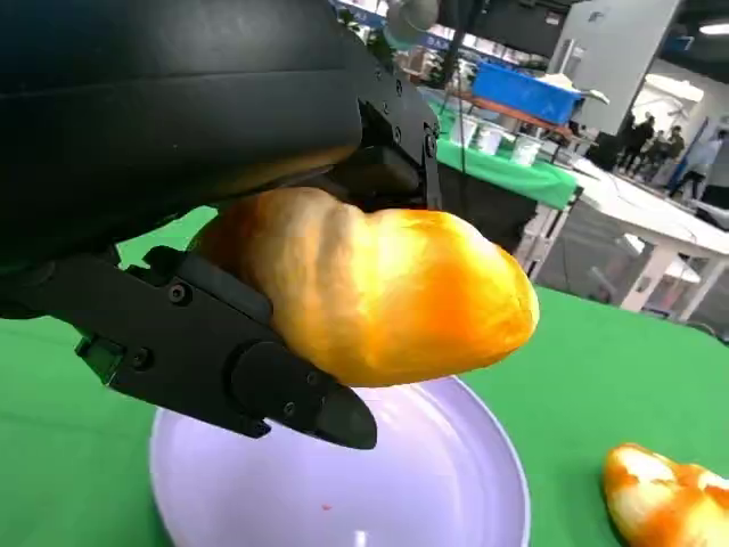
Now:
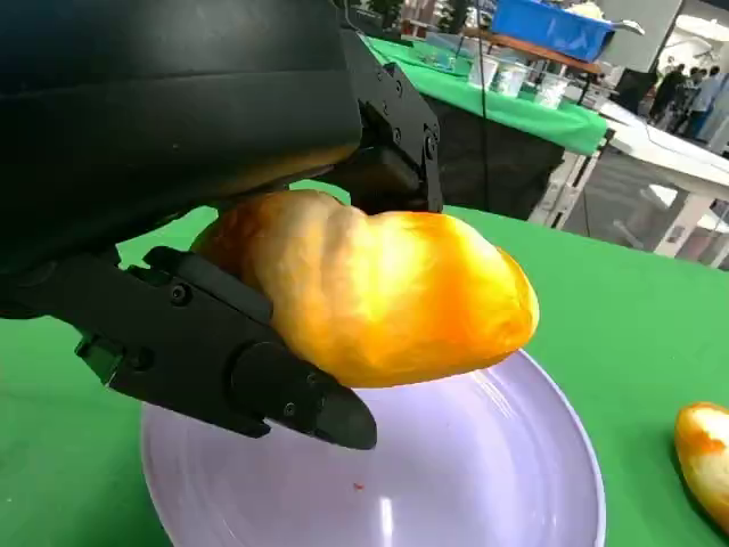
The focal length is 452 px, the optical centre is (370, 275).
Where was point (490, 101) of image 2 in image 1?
[469, 158]
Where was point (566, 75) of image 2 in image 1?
[540, 137]
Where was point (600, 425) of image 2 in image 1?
[542, 462]
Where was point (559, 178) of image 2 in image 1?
[533, 229]
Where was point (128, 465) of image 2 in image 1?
[136, 483]
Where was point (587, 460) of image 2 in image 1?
[521, 490]
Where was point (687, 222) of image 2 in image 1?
[653, 274]
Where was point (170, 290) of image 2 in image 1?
on the gripper
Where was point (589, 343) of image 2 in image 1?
[540, 389]
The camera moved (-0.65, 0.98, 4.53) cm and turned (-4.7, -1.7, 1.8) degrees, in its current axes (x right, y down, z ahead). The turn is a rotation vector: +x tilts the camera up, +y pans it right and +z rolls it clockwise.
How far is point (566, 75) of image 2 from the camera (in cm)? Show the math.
Same point in image 1: (540, 137)
Lens distortion: small
Without the rotation = (540, 137) rotated by (4.7, 1.7, -1.8) degrees = (556, 88)
Parallax in y = 88 - 75 = 13 px
Pixels from centre = 88 - 275 = -187 px
Depth = (focal length × move down - pixels from centre × move ahead) / parallax = (452 × 0.98 - (-187) × 4.53) / 13 = (442.96 - (-847.11)) / 13 = 1290.07 / 13 = 99.2 cm
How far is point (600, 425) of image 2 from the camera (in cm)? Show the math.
Same point in image 1: (542, 462)
Lens distortion: small
Without the rotation = (542, 462) rotated by (4.7, 1.7, -1.8) degrees = (557, 416)
Parallax in x = 557 - 600 = -43 px
Pixels from centre = 557 - 370 = 187 px
Depth = (focal length × move right - pixels from centre × move ahead) / parallax = (452 × (-0.65) - 187 × 4.53) / (-43) = (-293.8 - 847.11) / (-43) = -1140.91 / (-43) = 26.5 cm
